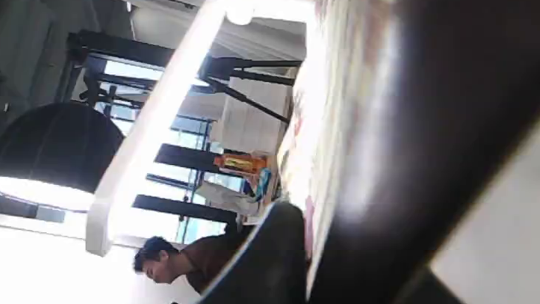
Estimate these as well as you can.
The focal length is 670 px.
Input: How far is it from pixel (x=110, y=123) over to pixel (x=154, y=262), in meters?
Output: 0.790 m
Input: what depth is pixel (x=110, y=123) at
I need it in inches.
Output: 142.9 in
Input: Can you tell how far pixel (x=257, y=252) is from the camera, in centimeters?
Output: 9.5 cm
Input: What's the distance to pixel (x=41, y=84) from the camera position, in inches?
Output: 203.6 in
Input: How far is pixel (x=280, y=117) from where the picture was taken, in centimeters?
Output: 244.5 cm
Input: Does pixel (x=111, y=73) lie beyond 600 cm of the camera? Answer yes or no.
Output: no
